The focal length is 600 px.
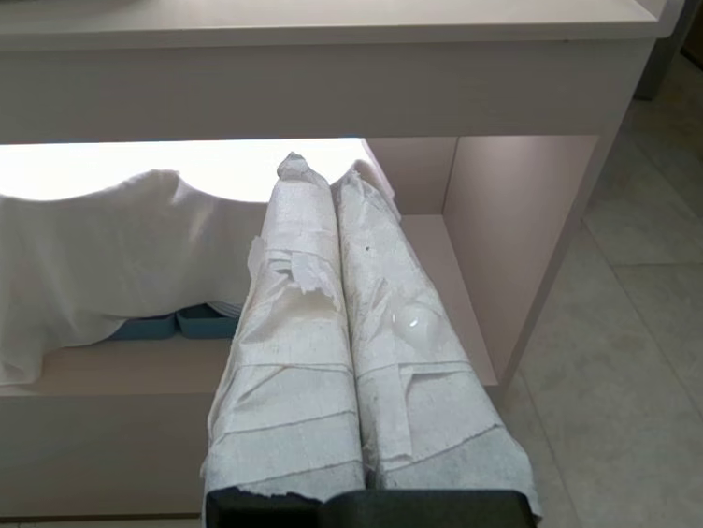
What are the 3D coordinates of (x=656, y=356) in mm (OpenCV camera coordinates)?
(666, 200, 1427)

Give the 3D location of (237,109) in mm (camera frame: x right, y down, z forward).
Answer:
(-96, -131, 503)

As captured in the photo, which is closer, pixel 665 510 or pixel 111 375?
pixel 111 375

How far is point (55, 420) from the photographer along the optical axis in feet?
2.674

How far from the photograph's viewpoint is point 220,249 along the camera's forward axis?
735 millimetres

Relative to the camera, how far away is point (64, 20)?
17.48 inches

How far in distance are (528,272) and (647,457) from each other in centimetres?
73.7

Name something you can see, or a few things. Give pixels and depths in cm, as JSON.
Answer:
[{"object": "white cloth", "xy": [101, 255], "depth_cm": 73.1}]

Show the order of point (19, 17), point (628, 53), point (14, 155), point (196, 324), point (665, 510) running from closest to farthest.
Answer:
1. point (19, 17)
2. point (628, 53)
3. point (14, 155)
4. point (196, 324)
5. point (665, 510)

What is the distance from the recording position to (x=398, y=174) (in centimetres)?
105.2

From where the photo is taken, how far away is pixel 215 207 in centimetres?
70.0

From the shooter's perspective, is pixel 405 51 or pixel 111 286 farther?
pixel 111 286

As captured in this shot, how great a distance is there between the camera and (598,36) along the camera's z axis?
49.4 centimetres

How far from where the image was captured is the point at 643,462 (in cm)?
125.3

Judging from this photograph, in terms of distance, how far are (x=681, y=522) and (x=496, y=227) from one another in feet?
2.410

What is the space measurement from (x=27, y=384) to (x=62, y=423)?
0.256 ft

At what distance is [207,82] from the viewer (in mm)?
480

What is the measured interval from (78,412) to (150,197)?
32.8 centimetres
